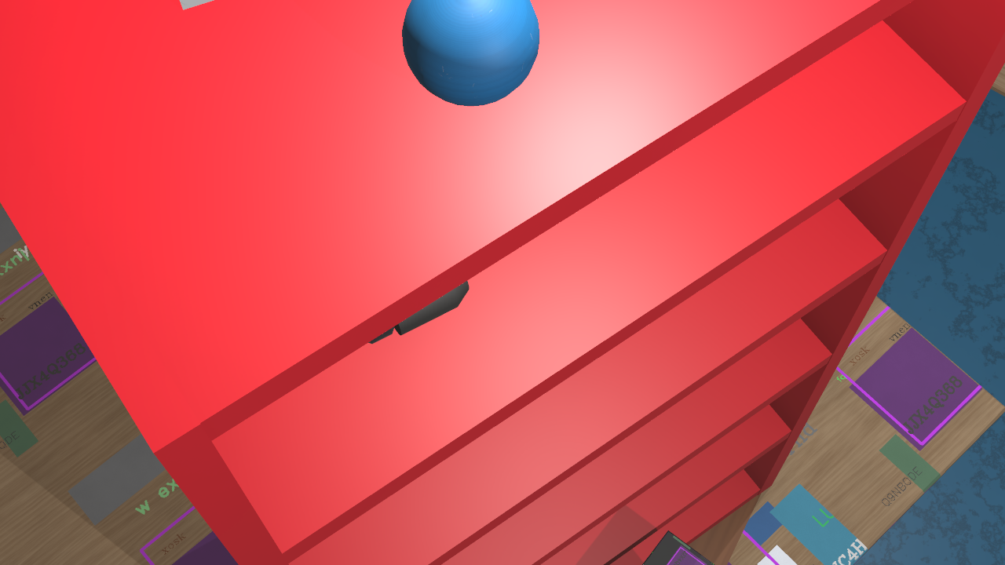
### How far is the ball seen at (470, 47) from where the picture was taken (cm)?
36.5

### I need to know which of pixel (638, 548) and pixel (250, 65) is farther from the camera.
pixel (638, 548)

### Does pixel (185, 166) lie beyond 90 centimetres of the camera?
No

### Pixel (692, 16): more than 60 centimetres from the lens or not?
No

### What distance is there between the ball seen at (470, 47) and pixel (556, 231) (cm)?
17.4

